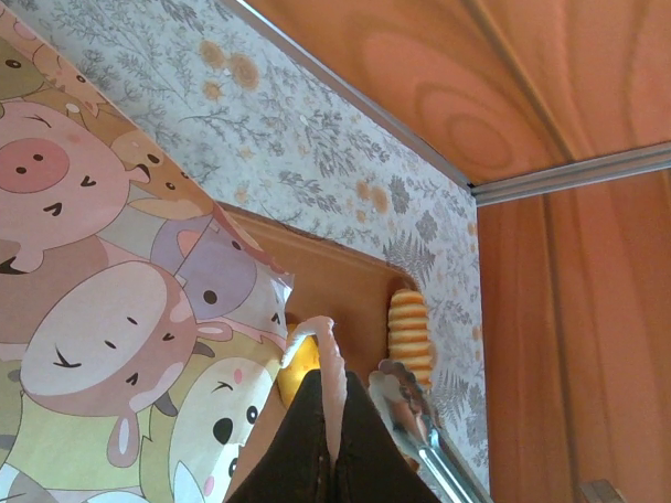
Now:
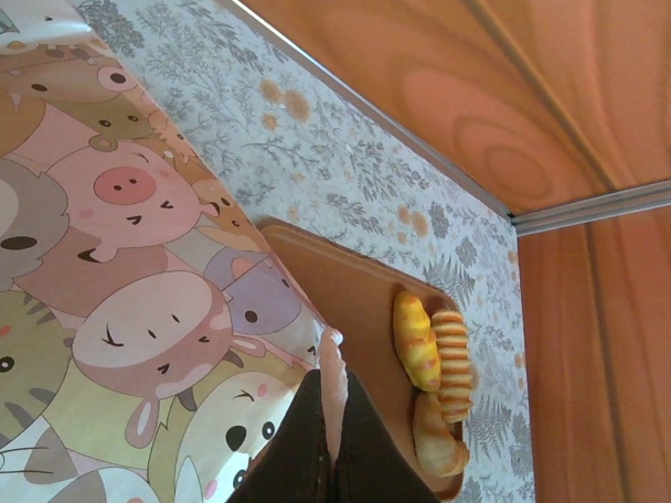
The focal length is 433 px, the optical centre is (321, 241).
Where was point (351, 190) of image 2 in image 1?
[306, 166]
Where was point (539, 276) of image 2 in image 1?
[497, 247]
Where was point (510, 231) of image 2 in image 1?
[470, 202]
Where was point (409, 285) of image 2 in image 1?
[369, 266]
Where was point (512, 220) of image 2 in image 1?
[472, 190]
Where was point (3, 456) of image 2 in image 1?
out of view
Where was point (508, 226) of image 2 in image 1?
[468, 197]
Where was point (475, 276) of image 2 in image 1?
[435, 251]
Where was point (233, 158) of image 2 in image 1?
[169, 134]
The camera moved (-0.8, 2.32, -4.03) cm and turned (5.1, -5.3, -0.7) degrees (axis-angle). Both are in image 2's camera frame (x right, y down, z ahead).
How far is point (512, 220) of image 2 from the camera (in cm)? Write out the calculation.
Match in image 1: (472, 190)
Lens distortion: small
Corrected for the turn = (472, 190) rotated by (-5.1, 5.3, 0.7) degrees = (518, 230)
Disparity in y = 230 - 220 = 10 px
Pixels from centre = 230 - 241 = -11 px
Depth = (focal length * move down - pixels from centre * move ahead) / disparity = (433 * 2.32 - (-11) * (-4.03)) / 10 = (1004.56 - 44.33) / 10 = 960.23 / 10 = 96.0 cm
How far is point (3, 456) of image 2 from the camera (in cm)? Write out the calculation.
Match in image 1: out of view, so can't triangulate
Depth by eye ~ 12.3 cm
